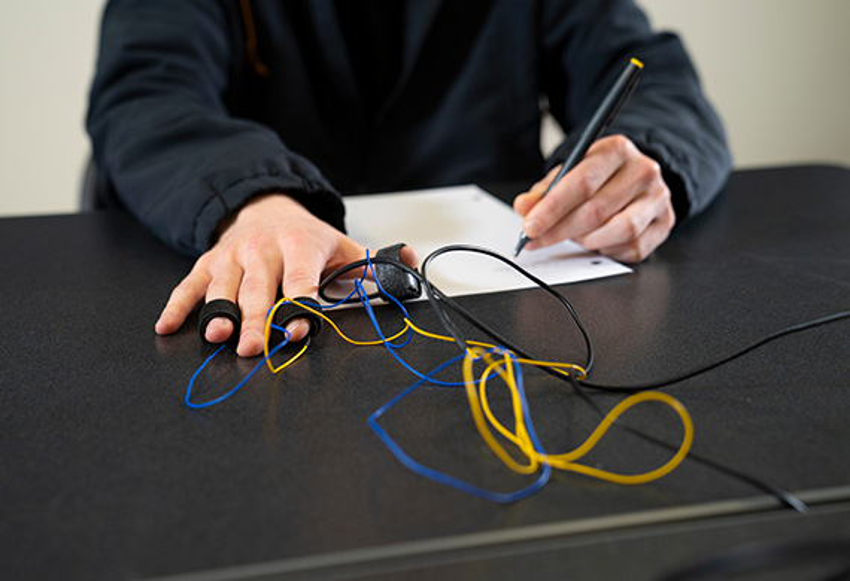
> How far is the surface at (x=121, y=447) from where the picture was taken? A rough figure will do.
About 43 cm.
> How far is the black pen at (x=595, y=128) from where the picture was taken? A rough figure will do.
About 62 cm.
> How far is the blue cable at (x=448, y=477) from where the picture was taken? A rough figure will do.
About 40 cm.
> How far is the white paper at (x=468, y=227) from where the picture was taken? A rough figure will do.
About 69 cm.
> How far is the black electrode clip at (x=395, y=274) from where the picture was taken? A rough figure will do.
About 55 cm.
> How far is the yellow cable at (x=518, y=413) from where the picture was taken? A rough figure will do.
About 44 cm.
